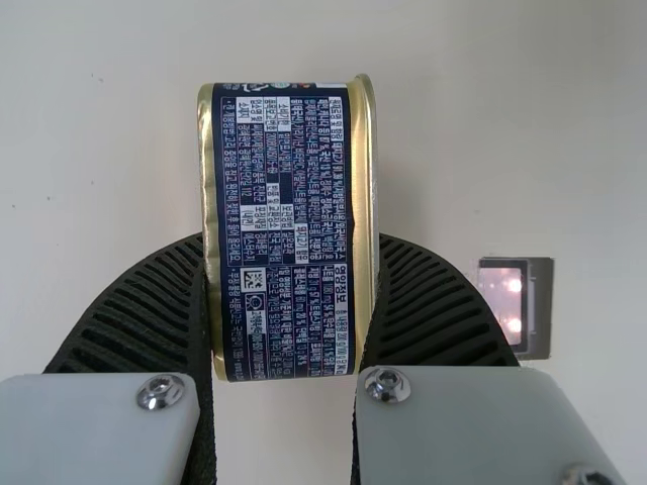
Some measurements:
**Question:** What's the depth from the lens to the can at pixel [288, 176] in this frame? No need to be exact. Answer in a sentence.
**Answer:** The camera is separated from the can at pixel [288, 176] by 10 cm.

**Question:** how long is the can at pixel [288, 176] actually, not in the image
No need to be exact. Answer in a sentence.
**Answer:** From one end to the other, the can at pixel [288, 176] is roughly 8 cm.

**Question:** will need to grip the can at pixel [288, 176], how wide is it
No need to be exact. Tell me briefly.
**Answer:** Measured across, the can at pixel [288, 176] comes to 4 cm.

